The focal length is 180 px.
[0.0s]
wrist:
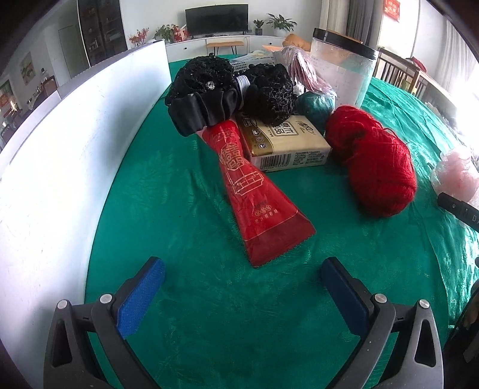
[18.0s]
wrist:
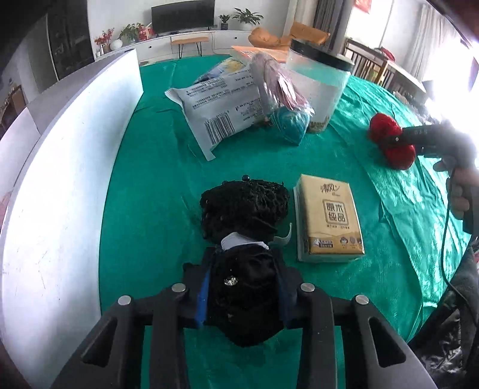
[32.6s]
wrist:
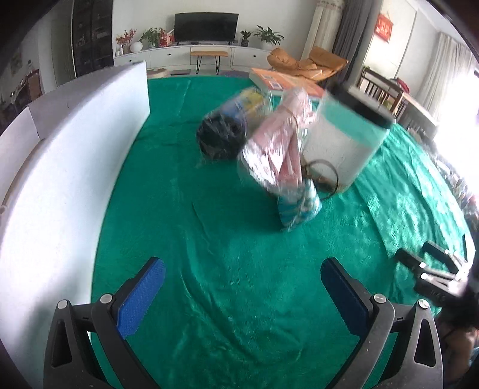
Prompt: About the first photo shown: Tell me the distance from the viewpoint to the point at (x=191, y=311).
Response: About 97 mm

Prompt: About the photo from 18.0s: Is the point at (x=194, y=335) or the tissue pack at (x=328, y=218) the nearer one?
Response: The point at (x=194, y=335)

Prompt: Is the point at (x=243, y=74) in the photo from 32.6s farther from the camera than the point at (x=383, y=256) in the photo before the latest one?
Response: Yes

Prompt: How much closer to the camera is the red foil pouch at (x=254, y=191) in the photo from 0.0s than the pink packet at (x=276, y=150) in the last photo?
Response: 28 mm

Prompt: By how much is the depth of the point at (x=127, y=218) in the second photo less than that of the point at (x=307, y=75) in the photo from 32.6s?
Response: 1271 mm

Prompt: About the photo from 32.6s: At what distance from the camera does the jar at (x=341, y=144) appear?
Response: About 156 mm

